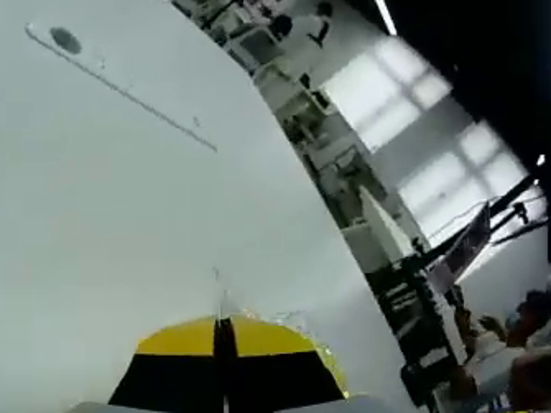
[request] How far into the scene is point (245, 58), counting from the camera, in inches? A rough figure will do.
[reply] approximately 115in
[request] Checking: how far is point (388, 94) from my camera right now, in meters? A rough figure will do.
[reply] approximately 5.11m
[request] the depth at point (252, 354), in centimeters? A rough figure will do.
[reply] approximately 8cm
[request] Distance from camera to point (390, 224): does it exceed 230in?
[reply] no
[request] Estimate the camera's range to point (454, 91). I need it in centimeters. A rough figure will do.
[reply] approximately 465cm
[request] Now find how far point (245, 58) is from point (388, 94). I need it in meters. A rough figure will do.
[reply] approximately 3.04m
